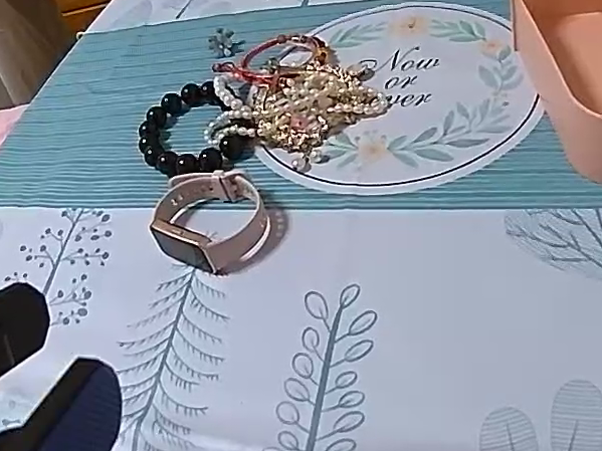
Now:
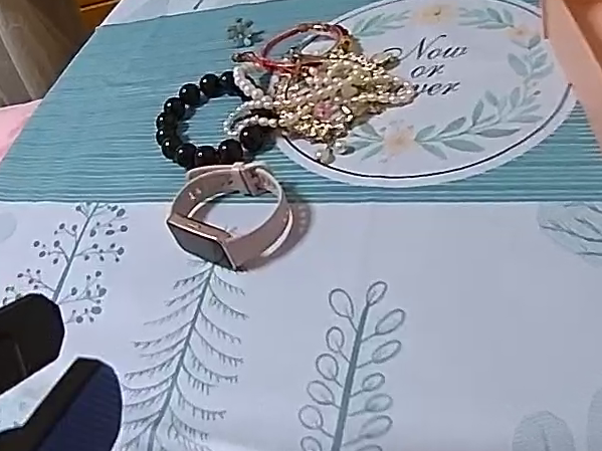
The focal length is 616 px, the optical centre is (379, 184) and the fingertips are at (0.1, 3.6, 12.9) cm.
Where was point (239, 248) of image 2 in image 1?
[219, 253]
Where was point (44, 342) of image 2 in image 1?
[31, 330]
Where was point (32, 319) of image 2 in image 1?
[19, 306]
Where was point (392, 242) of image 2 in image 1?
[366, 247]
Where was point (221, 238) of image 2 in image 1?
[201, 243]
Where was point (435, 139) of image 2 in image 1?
[407, 148]
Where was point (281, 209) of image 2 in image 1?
[259, 215]
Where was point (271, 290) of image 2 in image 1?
[250, 293]
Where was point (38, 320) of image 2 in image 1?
[25, 307]
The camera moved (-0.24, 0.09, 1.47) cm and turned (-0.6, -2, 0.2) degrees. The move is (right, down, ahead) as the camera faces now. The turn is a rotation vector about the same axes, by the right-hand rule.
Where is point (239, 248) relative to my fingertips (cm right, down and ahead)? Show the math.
Match in image 1: (219, 253)
Lens distortion: small
Without the rotation = (219, 253) rotated by (0.6, 2, -0.2) degrees = (242, 246)
Disparity in x = 242 − 239 = 3 px, too small to triangulate
Depth ≈ 29.5 cm
Right of the camera ≈ -6.8 cm
Down from the camera ≈ 3.2 cm
Offset = (right, down, depth) − fingertips = (-6.8, 3.2, 29.5) − (0.1, 3.6, 12.9) = (-6.9, -0.4, 16.6) cm
Between the fingers? no
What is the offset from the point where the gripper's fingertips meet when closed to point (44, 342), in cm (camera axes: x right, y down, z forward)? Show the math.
Match in image 1: (31, 330)
Lens distortion: too large to triangulate
Depth ≈ 13.8 cm
Right of the camera ≈ -8.6 cm
Down from the camera ≈ 4.1 cm
Offset = (right, down, depth) − fingertips = (-8.6, 4.1, 13.8) − (0.1, 3.6, 12.9) = (-8.7, 0.5, 0.9) cm
Between the fingers? no
